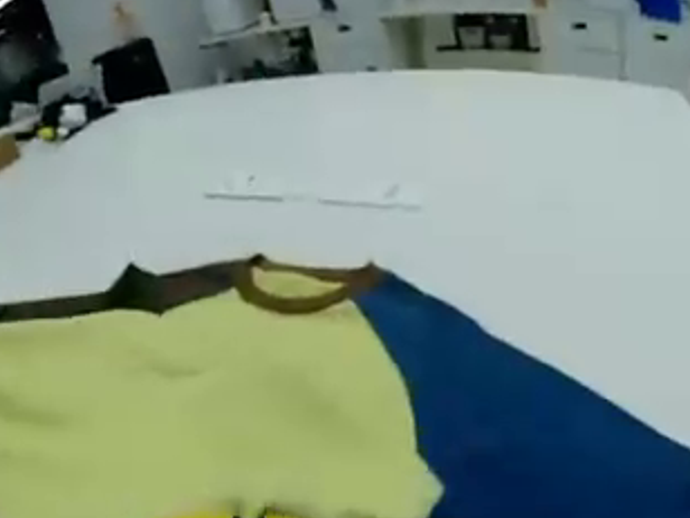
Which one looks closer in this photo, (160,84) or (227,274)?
(227,274)

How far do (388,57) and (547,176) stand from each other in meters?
1.981

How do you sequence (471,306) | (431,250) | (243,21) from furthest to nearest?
(243,21)
(431,250)
(471,306)

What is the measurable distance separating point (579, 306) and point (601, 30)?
2077mm

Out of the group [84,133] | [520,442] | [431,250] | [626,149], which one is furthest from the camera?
[84,133]

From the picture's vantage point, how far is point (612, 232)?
425 millimetres

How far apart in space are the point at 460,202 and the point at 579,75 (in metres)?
1.931

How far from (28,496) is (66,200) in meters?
0.708

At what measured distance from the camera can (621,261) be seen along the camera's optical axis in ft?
1.277

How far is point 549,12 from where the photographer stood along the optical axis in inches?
72.65

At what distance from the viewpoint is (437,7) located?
2105 mm

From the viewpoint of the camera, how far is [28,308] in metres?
0.466

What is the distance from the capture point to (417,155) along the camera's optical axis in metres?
0.621

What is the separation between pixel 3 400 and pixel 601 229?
0.514 meters

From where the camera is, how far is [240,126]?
2.805 ft

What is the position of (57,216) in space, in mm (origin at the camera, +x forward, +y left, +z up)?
(682, 471, 78)

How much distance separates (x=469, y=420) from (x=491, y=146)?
0.435 m

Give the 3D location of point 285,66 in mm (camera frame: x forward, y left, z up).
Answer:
(3169, 367, 1371)

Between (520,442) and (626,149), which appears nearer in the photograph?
(520,442)

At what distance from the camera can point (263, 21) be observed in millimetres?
2482

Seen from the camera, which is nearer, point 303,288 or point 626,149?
point 303,288

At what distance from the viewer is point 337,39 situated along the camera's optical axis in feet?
7.546

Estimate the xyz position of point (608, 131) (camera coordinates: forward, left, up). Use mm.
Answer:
(625, -408, 193)
